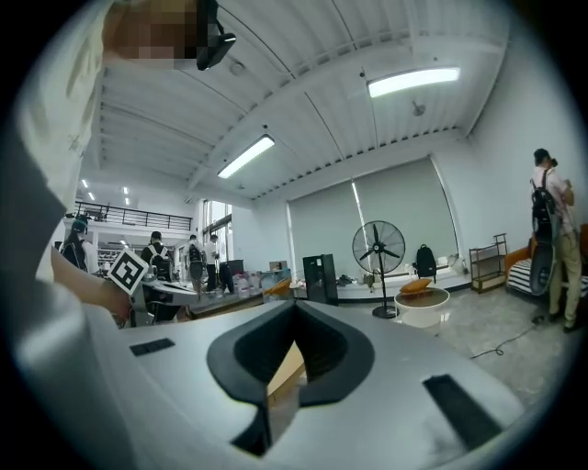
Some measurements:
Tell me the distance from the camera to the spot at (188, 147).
approx. 1.77 m
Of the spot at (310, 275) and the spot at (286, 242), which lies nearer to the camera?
the spot at (310, 275)
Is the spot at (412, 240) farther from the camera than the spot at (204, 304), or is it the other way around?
the spot at (204, 304)
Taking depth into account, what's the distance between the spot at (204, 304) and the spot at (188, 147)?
approx. 3.21 m
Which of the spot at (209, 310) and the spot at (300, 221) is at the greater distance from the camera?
the spot at (300, 221)
